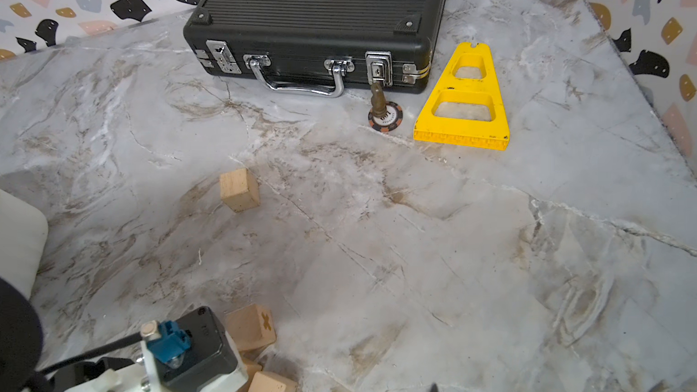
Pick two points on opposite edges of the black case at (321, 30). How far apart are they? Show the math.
Real span ≈ 29.5 cm
Endpoints: (183, 30), (438, 30)
Span in pixels = 438 - 183 = 255 px
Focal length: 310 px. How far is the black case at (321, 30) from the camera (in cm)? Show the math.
Distance from the camera = focal length × real span / span in pixels = 310 × 29.5 / 255 = 35.9 cm
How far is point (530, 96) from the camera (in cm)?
33.6
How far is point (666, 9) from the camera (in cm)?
33.3
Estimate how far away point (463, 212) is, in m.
0.301
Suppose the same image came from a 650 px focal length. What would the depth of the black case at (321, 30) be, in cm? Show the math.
Distance from the camera = focal length × real span / span in pixels = 650 × 29.5 / 255 = 75.2 cm
